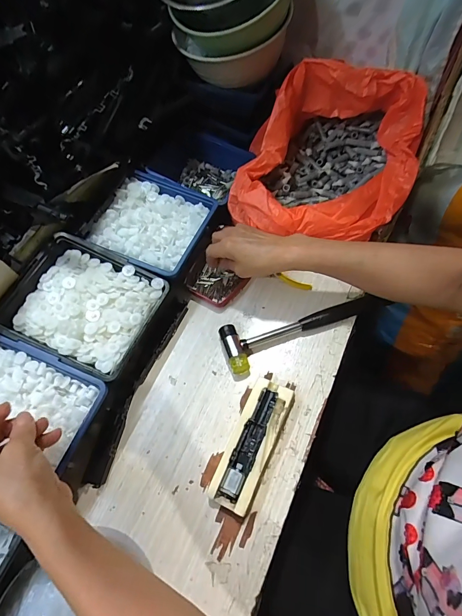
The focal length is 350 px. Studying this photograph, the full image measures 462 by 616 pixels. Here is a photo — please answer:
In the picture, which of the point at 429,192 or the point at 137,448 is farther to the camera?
the point at 429,192

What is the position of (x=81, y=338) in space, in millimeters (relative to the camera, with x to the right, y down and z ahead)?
(-177, 36, 408)

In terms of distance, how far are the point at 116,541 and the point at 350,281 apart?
15.06 inches

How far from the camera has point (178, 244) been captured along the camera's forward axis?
1.581 ft

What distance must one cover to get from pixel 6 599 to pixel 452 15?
765mm

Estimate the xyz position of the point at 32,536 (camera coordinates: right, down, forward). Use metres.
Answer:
(-0.138, 0.158, 0.240)

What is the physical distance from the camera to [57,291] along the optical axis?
41.9 centimetres

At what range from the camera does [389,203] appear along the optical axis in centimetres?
45.0

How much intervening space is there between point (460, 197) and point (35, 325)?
1.862 feet

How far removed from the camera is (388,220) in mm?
451

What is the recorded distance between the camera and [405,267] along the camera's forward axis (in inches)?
14.83

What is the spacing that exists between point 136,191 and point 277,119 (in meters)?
0.22

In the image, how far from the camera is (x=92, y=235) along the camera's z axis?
468 millimetres

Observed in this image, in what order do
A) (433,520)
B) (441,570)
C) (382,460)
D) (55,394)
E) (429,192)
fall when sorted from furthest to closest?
(429,192)
(382,460)
(55,394)
(433,520)
(441,570)

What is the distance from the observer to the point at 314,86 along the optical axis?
460 mm

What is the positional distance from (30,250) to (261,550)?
0.43 metres

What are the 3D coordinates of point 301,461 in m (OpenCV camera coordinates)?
(0.077, 0.168, 0.379)

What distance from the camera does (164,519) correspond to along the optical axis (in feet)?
1.19

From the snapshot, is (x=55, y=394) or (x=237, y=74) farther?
(x=237, y=74)

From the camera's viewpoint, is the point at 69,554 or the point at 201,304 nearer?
the point at 69,554

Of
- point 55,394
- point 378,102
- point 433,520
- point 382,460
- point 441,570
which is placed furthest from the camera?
point 378,102

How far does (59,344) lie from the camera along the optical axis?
39.5cm

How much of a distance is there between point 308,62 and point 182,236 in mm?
271
